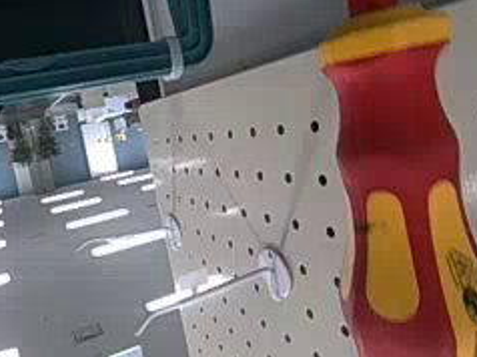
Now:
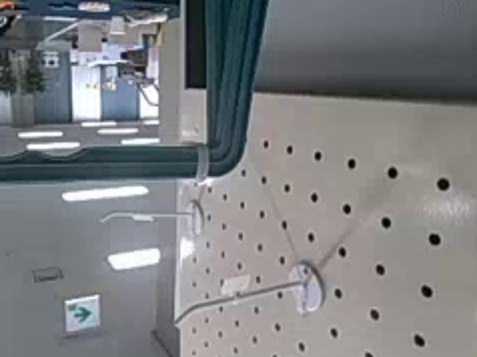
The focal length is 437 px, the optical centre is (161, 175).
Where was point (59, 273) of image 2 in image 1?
[98, 330]
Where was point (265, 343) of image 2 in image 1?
[258, 345]
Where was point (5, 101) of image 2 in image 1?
[23, 171]
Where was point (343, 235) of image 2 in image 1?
[292, 206]
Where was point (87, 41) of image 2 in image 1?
[90, 98]
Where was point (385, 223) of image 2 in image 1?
[322, 181]
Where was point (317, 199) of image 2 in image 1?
[262, 176]
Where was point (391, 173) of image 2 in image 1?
[314, 127]
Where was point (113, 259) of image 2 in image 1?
[151, 306]
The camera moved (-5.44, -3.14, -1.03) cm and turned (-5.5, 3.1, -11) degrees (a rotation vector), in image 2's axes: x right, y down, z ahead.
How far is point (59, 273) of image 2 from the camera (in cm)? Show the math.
In image 1: (98, 330)
Lens distortion: small
Without the rotation = (98, 330) rotated by (5.5, -3.1, 11) degrees = (52, 269)
Disparity in x = 52 − 59 = -7 px, too small to triangulate
Estimated depth ≈ 353.5 cm
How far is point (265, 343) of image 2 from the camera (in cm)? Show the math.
In image 1: (258, 345)
Lens distortion: small
Without the rotation = (258, 345) rotated by (5.5, -3.1, 11) degrees = (202, 310)
Disparity in x = 202 − 265 = -63 px
Pixels from centre = 202 − 161 = 41 px
Depth = (focal length × move right − pixels from centre × move ahead) / disparity = (437 × (-5.44) − 41 × (-1.03)) / (-63) = (-2377.28 − (-42.23)) / (-63) = -2335.05 / (-63) = 37.1 cm
